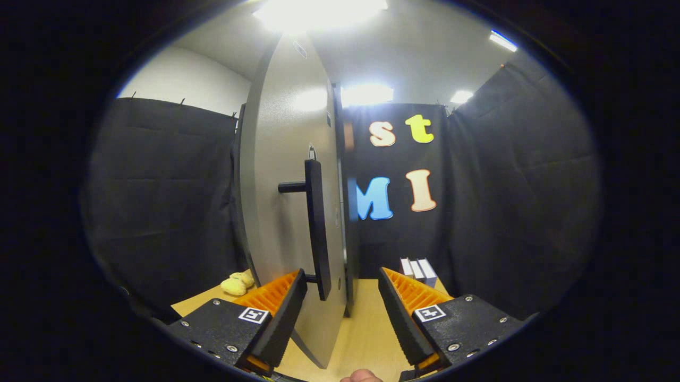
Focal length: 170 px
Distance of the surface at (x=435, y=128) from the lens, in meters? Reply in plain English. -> It's 0.953 metres away.
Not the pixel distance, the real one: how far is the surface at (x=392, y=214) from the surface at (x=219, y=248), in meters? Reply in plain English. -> I get 1.174 metres.
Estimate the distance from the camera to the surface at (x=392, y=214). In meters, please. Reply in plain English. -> Depth: 0.981 metres.
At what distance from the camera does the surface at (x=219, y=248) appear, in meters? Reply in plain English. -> The surface at (x=219, y=248) sits about 0.924 metres away.
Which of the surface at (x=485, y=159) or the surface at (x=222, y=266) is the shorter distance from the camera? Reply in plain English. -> Pretty sure it's the surface at (x=485, y=159).
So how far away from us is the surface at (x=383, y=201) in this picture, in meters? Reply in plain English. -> It's 0.993 metres away.
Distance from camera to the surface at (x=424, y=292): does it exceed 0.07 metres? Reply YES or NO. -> YES
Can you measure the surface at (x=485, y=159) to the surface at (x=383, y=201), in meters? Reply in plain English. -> About 0.655 metres.
